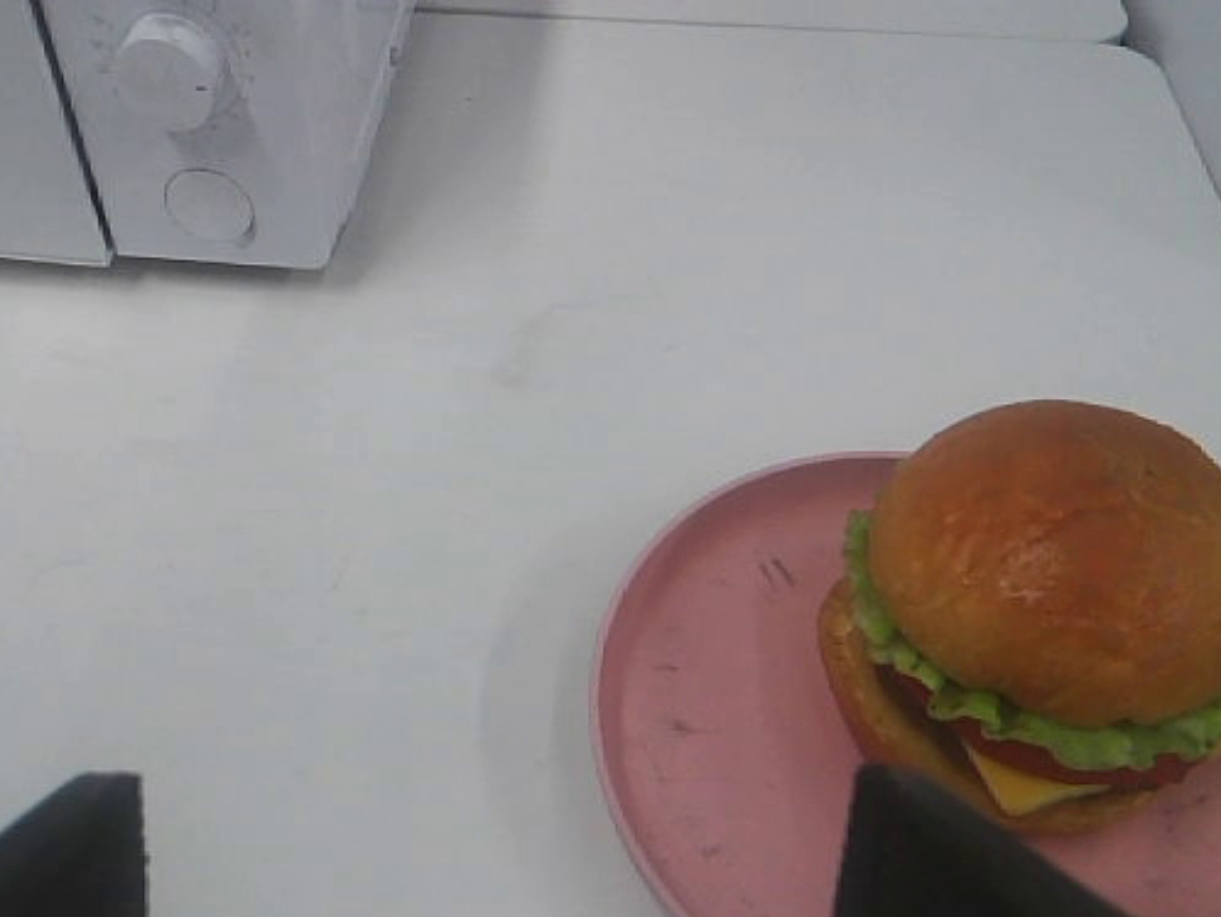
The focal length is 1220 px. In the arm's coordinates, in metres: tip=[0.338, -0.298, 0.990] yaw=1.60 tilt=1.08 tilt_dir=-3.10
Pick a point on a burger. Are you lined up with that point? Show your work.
Burger: pixel (1062, 577)
Spot straight below the gripper: below the picture
Error right in the picture ≈ 0.135 m
Error up in the picture ≈ 0.126 m
Picture right, in the arm's axes = (cos(yaw), sin(yaw)) = (cos(1.60), sin(1.60)) = (-0.029, 1.000)
Picture up, in the arm's axes = (-sin(yaw), cos(yaw)) = (-1.000, -0.029)
Move = error right · picture right + error up · picture up = 0.135 · (-0.029, 1.000) + 0.126 · (-1.000, -0.029) = (-0.130, 0.131) m
Goal = tip + move = (0.338, -0.298) + (-0.130, 0.131) = (0.208, -0.167) m
Distance to move = √((-0.130)² + 0.131²) = 0.185 m
Lined up (within 0.02 m)? 0.185 ≥ 0.02, so no
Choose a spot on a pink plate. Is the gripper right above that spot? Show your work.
Pink plate: pixel (712, 736)
Spot straight below the gripper: below the picture
Error right in the picture ≈ 0.070 m
Error up in the picture ≈ 0.149 m
Picture right, in the arm's axes = (cos(yaw), sin(yaw)) = (cos(1.60), sin(1.60)) = (-0.029, 1.000)
Picture up, in the arm's axes = (-sin(yaw), cos(yaw)) = (-1.000, -0.029)
Move = error right · picture right + error up · picture up = 0.070 · (-0.029, 1.000) + 0.149 · (-1.000, -0.029) = (-0.151, 0.066) m
Goal = tip + move = (0.338, -0.298) + (-0.151, 0.066) = (0.187, -0.232) m
Distance to move = √((-0.151)² + 0.066²) = 0.165 m
Lined up (within 0.02 m)? 0.165 ≥ 0.02, so no
